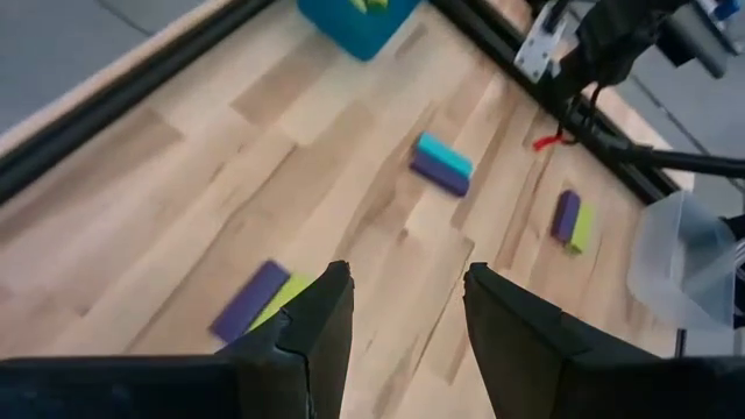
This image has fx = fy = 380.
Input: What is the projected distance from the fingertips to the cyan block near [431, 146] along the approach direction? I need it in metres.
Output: 0.351
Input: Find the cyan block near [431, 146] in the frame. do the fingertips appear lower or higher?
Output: lower
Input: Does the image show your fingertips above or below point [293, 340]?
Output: above
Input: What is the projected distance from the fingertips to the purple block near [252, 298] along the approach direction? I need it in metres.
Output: 0.178
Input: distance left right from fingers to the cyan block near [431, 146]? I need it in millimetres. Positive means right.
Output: 54
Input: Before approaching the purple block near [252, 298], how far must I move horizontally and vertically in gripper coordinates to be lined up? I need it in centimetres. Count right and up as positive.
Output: (-11.6, -12.1)
